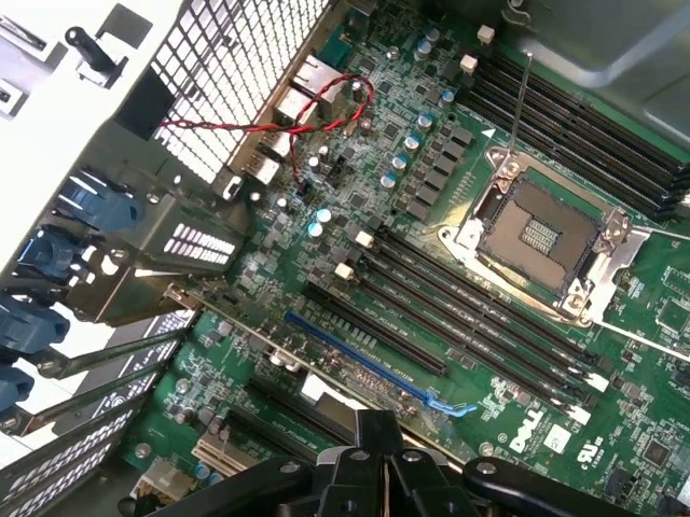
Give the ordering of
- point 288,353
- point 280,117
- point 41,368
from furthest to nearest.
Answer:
point 280,117
point 288,353
point 41,368

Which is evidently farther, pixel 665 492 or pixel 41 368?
pixel 665 492

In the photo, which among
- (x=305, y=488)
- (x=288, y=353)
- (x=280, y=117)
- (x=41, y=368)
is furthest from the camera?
(x=280, y=117)

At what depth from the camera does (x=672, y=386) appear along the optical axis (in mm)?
243

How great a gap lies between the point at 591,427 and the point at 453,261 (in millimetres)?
124

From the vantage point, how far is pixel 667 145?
0.25 meters

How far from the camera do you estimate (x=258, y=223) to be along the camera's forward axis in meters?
0.24

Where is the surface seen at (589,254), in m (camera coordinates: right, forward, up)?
(0.142, 0.244, 0.005)

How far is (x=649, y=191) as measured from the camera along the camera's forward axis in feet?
0.80

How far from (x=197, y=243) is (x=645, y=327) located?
0.25m

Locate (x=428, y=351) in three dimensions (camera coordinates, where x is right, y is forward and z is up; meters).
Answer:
(0.048, 0.240, -0.050)

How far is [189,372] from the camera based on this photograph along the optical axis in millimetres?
240

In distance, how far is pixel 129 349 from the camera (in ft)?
0.57

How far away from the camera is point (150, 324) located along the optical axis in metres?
0.18

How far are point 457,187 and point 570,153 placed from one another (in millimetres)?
71

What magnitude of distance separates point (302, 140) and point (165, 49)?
132mm

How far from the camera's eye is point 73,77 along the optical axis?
9.4 cm

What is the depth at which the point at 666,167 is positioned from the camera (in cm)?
24.7

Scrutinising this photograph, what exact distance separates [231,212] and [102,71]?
0.14m

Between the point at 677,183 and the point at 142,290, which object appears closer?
the point at 142,290

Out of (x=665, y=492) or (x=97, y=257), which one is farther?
(x=665, y=492)

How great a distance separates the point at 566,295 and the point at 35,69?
0.35 m

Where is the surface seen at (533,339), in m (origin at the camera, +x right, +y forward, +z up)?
(0.108, 0.241, -0.044)
